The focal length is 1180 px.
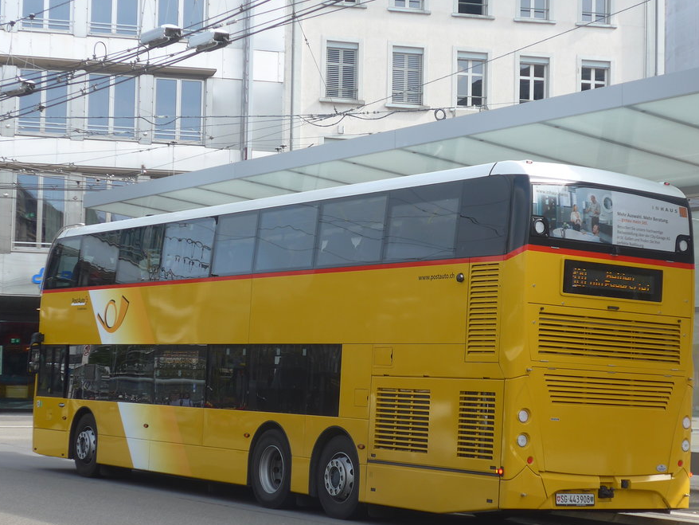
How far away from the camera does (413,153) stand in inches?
645

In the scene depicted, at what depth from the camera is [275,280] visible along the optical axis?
1491cm

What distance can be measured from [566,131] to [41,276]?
86.5 feet

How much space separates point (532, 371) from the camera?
448 inches

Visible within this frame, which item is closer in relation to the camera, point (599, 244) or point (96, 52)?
point (599, 244)

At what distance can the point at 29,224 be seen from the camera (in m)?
39.4

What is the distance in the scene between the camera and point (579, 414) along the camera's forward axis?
11.7m

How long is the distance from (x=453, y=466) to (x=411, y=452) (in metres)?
0.70

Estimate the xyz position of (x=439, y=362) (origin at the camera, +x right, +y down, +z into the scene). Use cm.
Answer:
(94, 106, 1233)

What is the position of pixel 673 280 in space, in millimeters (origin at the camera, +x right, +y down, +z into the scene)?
(3450, 193, 12398)

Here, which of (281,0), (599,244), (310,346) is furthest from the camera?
(281,0)

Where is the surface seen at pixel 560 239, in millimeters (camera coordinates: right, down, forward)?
(2087, -229, 11603)

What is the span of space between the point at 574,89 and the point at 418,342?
2971 centimetres

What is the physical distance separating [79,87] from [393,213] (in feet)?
96.0

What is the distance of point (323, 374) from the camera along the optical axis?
1403 centimetres

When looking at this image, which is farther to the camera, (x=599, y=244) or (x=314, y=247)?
(x=314, y=247)

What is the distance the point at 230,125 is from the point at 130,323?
2203cm

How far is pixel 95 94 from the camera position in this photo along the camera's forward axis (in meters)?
40.3

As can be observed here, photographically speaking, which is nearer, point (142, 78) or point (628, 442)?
point (628, 442)

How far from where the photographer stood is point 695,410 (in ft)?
55.2

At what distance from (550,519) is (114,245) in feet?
28.1

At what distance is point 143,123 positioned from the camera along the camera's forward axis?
131ft

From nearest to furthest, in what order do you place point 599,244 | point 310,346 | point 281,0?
point 599,244
point 310,346
point 281,0
